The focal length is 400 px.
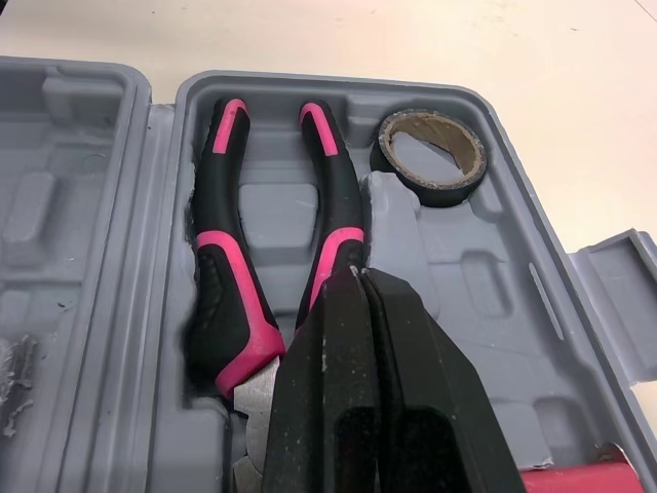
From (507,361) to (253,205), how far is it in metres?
0.092

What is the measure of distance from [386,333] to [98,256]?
0.252ft

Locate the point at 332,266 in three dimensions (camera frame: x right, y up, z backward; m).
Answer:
(0.001, -0.005, -0.110)

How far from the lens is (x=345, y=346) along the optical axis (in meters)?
0.064

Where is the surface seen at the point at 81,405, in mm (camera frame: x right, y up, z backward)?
(-53, -33, -85)

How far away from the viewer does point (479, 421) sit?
2.25 inches

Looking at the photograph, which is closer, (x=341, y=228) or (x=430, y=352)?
(x=430, y=352)

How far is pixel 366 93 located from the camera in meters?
0.154

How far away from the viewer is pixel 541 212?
13.3 cm

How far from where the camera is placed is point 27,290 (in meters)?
0.110

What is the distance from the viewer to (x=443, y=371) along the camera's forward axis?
6.2cm

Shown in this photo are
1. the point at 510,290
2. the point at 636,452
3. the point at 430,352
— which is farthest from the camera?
the point at 510,290

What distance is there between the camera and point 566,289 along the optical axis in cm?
12.0

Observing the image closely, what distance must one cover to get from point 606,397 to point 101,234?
139 millimetres

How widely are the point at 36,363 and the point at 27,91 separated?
0.313ft

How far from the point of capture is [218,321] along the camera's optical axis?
100 millimetres

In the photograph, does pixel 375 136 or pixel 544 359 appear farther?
pixel 375 136

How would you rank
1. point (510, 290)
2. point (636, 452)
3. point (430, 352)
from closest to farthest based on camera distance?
point (430, 352), point (636, 452), point (510, 290)

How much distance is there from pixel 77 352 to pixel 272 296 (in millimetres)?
52

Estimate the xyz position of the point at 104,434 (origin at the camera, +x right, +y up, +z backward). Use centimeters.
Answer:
(-4.7, -3.8, -8.2)

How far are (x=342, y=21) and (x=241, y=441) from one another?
0.809 ft

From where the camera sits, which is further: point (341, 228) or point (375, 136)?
point (375, 136)

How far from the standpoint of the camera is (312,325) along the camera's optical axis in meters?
0.078
